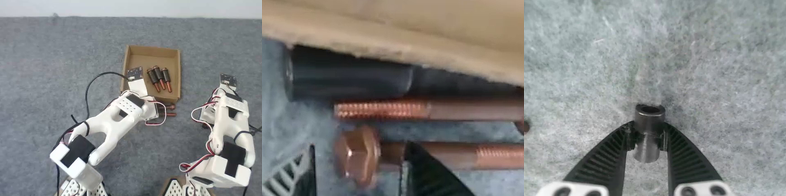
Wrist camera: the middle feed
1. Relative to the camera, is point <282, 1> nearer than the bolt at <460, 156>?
Yes.
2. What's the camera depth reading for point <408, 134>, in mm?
139 millimetres.
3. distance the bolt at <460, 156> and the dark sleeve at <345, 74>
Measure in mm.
53 millimetres.
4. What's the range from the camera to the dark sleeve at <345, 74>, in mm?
109 millimetres.
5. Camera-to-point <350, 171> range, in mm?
120 millimetres.
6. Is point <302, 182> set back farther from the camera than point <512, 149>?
No.
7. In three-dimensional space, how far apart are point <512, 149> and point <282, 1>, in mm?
94 millimetres.
